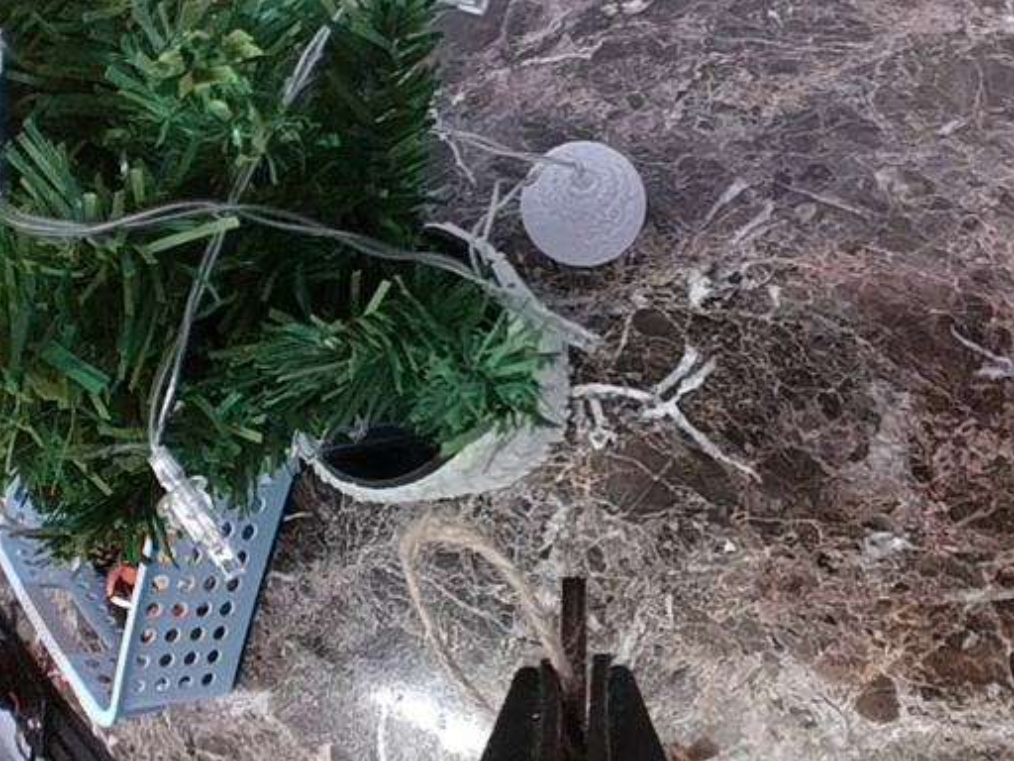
Q1. Edge to edge, how wide is the white yarn ball at column 581, row 215 (millimetres)?
A1. 49 millimeters

Q2. Tell me the distance between the blue basket at column 177, row 651 and the white yarn ball at column 581, row 215. In millimetres, please.
A2. 281 millimeters

